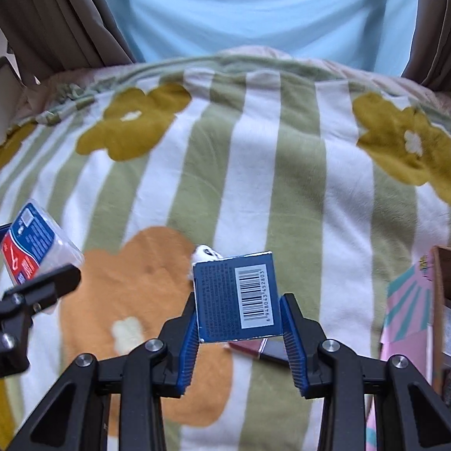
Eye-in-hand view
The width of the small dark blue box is 3.6 cm.
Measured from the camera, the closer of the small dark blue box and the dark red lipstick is the small dark blue box.
